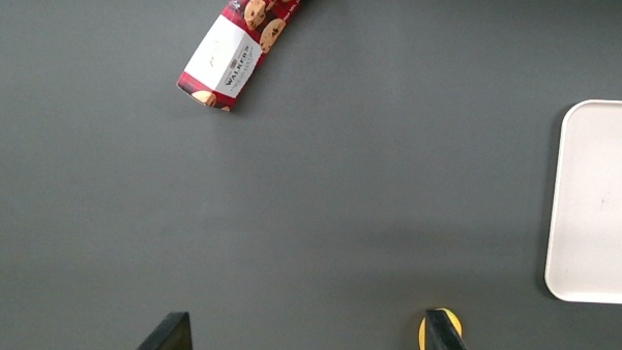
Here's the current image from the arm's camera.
my fingertips and the red cookie box @ 259,16, less than 9in apart? (yes/no)
no
